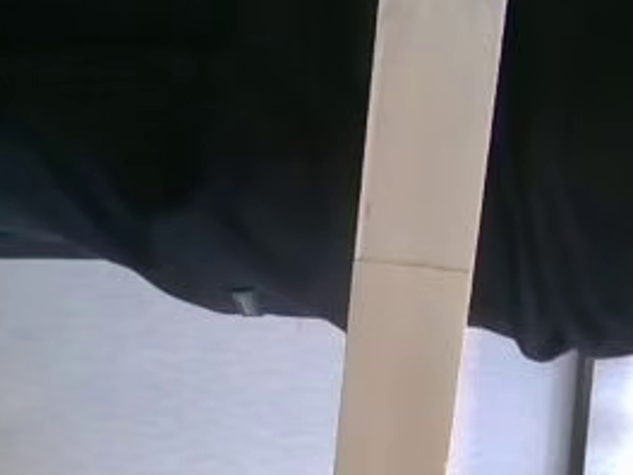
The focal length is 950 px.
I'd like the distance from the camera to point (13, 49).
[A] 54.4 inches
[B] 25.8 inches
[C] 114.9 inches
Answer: B
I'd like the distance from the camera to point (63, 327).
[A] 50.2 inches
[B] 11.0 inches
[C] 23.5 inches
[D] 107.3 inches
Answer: A
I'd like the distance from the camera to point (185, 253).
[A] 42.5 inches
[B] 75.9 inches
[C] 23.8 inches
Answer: C
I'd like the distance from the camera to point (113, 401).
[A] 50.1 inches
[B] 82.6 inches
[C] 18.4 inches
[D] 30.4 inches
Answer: A
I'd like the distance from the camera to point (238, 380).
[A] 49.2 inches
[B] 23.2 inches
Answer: A
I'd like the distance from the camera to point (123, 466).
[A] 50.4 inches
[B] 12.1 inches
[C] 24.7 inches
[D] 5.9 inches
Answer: A
